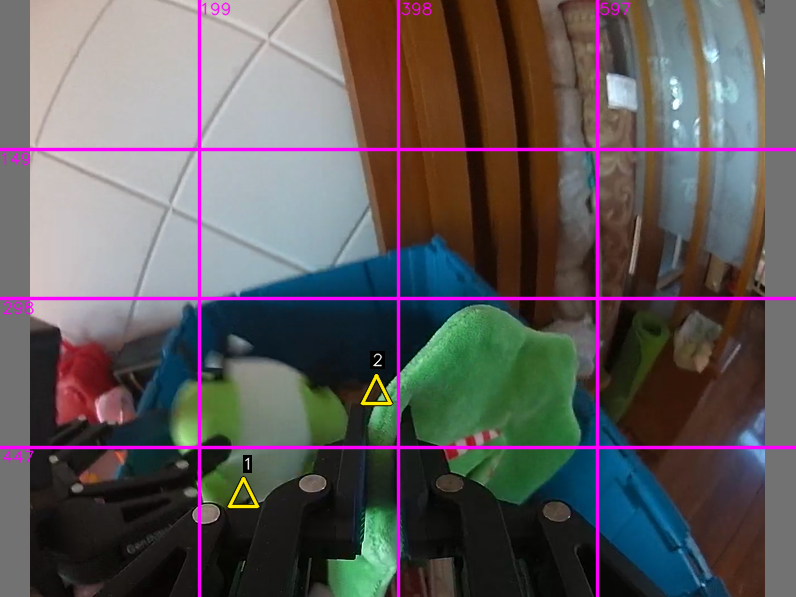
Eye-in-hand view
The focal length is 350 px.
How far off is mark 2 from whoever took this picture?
51.6 cm.
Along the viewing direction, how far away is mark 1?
19.5 cm.
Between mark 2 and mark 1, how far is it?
33.0 cm.
